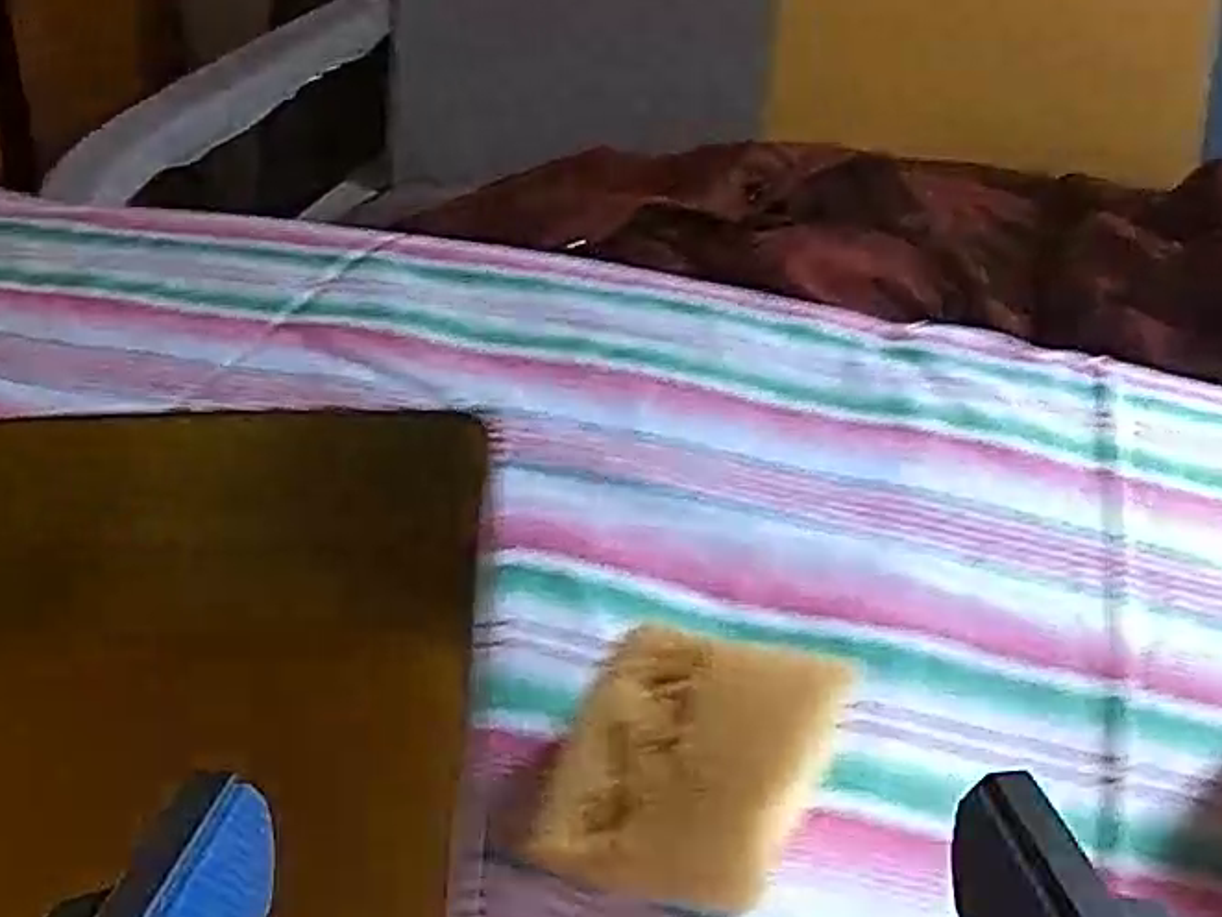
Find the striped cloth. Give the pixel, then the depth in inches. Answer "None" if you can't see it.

[819, 366], 17.9 in

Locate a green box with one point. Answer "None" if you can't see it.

None

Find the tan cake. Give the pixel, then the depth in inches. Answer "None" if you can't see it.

[688, 771], 10.1 in

